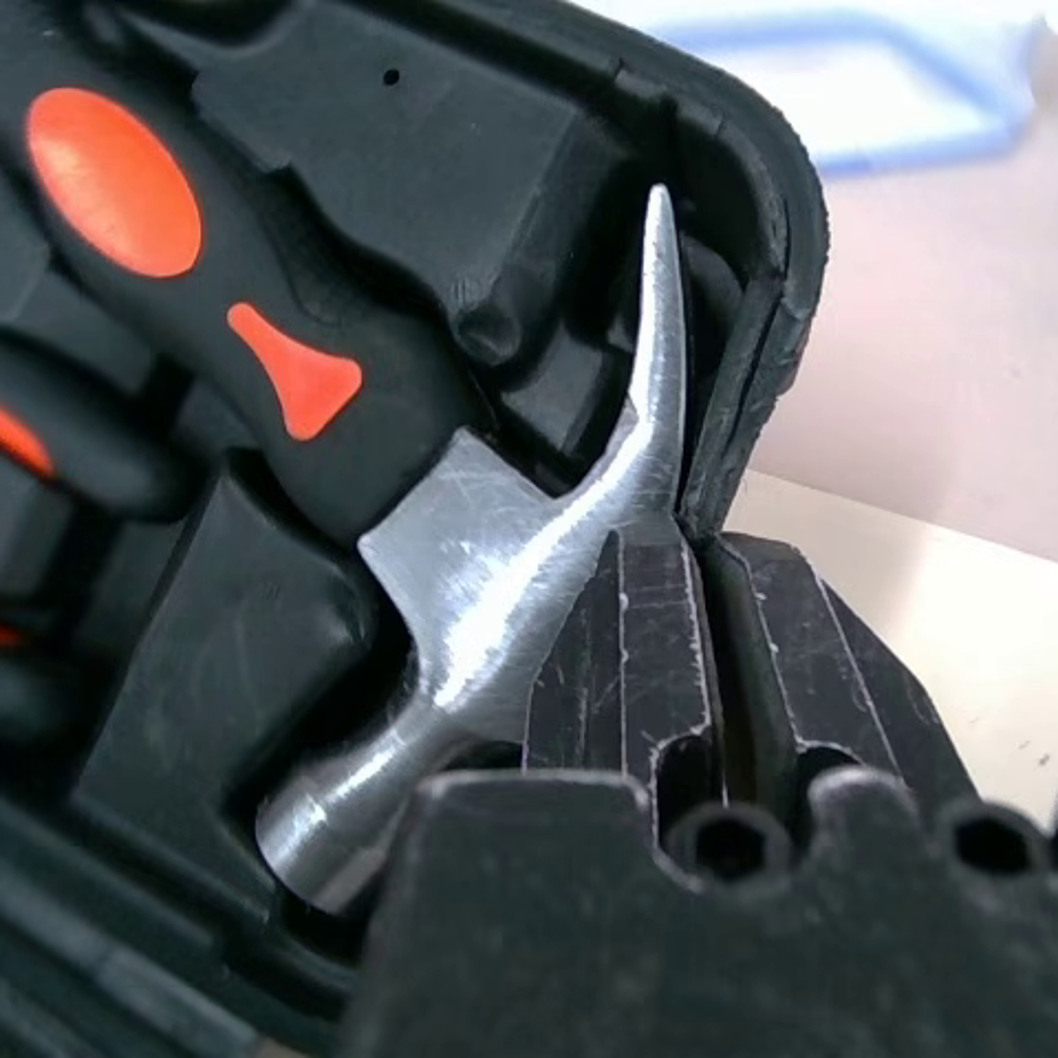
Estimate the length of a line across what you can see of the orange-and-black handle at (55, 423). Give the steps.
Actual span ≈ 1.8 cm
Opposite edges: (26, 469), (85, 378)
Span in pixels = √((85 - 26)² + (469 - 378)²) = 108 px
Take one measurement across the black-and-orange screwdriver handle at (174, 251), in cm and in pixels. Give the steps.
Actual span ≈ 2.8 cm
Opposite edges: (115, 311), (243, 184)
Span in pixels = √((243 - 115)² + (311 - 184)²) = 180 px
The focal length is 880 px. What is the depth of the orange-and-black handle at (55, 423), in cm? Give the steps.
Depth = focal length × actual span / span in pixels = 880 × 1.8 / 108 = 14.7 cm
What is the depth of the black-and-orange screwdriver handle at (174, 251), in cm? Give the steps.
Depth = focal length × actual span / span in pixels = 880 × 2.8 / 180 = 13.7 cm
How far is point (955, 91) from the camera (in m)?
0.289
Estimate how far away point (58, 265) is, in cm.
14.2
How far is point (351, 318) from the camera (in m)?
0.129
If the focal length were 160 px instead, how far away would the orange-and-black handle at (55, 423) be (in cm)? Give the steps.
Depth = focal length × actual span / span in pixels = 160 × 1.8 / 108 = 2.7 cm
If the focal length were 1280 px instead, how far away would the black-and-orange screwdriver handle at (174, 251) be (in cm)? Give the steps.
Depth = focal length × actual span / span in pixels = 1280 × 2.8 / 180 = 19.9 cm
